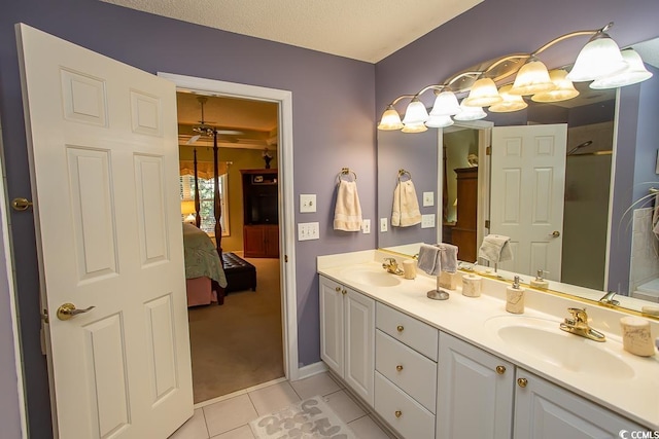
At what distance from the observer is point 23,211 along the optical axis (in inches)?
61.0

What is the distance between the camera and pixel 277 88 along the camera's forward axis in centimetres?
221

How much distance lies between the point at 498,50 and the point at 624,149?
0.82m

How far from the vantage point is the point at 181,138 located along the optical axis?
208 inches

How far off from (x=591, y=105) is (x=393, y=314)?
1319 mm

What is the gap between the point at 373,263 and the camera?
263 cm

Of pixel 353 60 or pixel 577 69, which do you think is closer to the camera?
pixel 577 69

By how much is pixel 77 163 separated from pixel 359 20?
67.0 inches

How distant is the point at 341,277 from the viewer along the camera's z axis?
7.37 ft

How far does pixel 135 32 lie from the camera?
178cm

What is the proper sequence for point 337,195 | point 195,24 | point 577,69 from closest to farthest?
point 577,69 < point 195,24 < point 337,195

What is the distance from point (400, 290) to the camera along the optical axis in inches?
75.4

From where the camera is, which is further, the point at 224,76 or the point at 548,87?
the point at 224,76

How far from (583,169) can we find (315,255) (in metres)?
1.70

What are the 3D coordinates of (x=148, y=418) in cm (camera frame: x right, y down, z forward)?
(-99, 109, 174)

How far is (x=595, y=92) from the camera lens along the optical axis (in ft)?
4.52

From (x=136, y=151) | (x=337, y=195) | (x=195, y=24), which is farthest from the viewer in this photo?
(x=337, y=195)

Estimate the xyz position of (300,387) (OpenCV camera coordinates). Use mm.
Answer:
(-216, 1236, 2338)

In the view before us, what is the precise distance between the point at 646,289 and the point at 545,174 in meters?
0.62

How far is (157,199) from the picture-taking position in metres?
1.75

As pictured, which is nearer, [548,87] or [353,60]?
[548,87]

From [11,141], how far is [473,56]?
8.05ft

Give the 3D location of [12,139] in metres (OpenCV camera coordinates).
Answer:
(-1.51, -0.38, 1.51)
